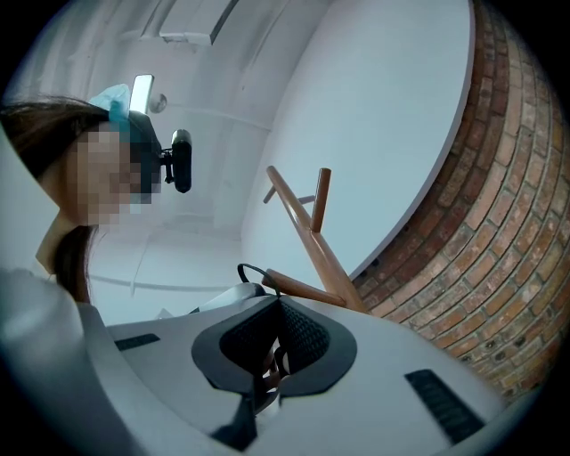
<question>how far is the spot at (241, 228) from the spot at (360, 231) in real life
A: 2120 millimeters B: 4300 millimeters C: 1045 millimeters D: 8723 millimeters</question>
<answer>A</answer>
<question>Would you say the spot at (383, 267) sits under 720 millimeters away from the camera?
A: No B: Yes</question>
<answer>B</answer>
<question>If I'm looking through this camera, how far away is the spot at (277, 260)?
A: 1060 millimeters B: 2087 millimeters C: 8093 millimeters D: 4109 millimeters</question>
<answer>A</answer>
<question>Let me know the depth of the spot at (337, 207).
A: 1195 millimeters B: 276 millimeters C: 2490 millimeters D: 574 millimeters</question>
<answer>D</answer>
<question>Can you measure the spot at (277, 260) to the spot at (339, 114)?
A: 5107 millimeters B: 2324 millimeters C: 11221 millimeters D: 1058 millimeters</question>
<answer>D</answer>
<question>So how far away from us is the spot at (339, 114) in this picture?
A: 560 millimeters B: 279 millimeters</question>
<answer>A</answer>
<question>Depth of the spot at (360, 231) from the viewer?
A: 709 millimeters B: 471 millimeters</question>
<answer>B</answer>
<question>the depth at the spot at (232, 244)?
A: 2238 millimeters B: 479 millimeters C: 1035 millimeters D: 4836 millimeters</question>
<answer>A</answer>
